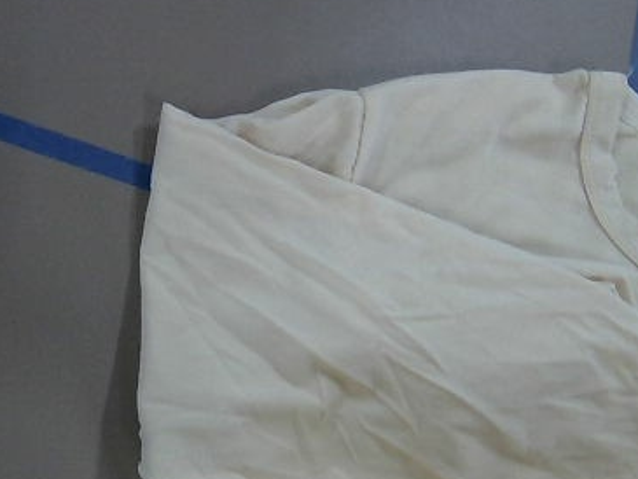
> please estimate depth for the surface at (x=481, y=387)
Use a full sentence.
The surface at (x=481, y=387) has a depth from the camera of 0.338 m.
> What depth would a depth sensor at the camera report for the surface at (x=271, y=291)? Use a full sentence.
The camera is separated from the surface at (x=271, y=291) by 0.315 m.
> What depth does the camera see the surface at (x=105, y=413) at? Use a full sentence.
Seen from the camera, the surface at (x=105, y=413) lies at a depth of 0.287 m.
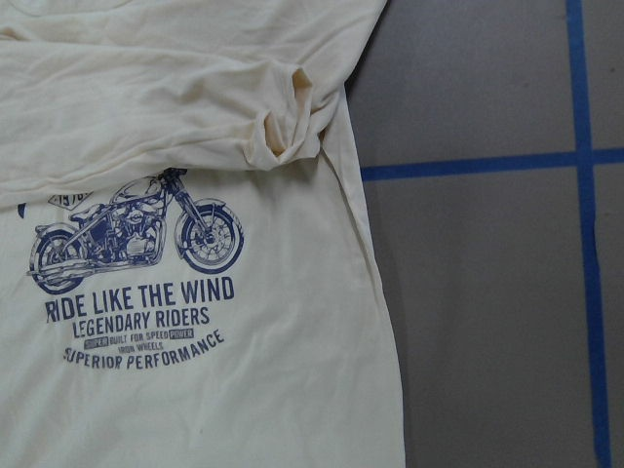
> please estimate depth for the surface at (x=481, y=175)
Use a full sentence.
The surface at (x=481, y=175) has a depth from the camera of 0.285 m.
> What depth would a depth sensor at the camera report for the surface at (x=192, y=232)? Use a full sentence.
The camera is separated from the surface at (x=192, y=232) by 0.319 m.
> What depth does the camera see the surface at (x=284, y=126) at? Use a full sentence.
Seen from the camera, the surface at (x=284, y=126) lies at a depth of 0.305 m.
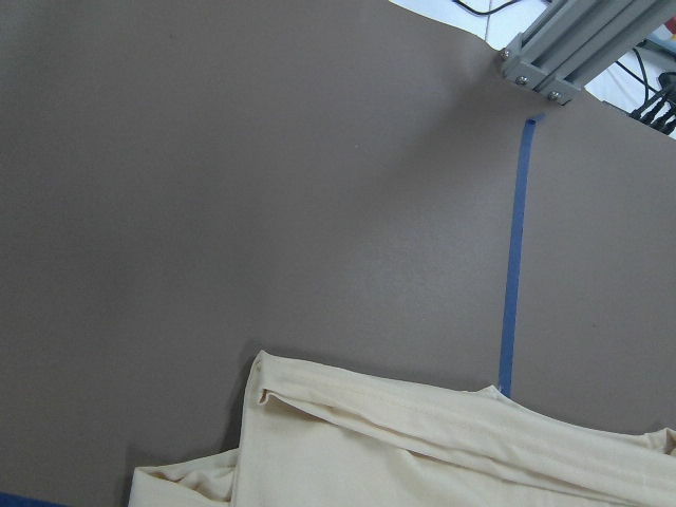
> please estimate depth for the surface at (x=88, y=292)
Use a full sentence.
The surface at (x=88, y=292) has a depth from the camera of 0.265 m.
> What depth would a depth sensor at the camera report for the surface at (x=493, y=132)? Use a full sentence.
The camera is separated from the surface at (x=493, y=132) by 0.396 m.
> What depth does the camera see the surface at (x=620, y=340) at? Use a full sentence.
Seen from the camera, the surface at (x=620, y=340) lies at a depth of 0.374 m.
